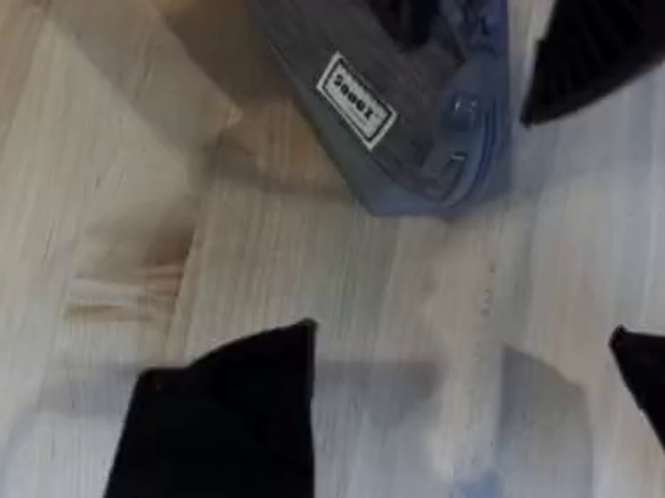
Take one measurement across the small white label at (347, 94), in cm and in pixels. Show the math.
Physical size ≈ 3.7 cm
Edge pixels: (325, 71), (384, 133)
Apparent size = √((384 - 325)² + (133 - 71)²) = 86 px
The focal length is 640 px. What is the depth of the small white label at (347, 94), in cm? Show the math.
Depth = focal length · physical size / apparent size = 640 · 3.7 / 86 = 27.5 cm
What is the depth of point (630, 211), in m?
0.314
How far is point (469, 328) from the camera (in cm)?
29.5
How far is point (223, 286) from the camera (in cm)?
28.8
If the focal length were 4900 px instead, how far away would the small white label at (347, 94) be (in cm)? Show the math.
Depth = focal length · physical size / apparent size = 4900 · 3.7 / 86 = 210.8 cm
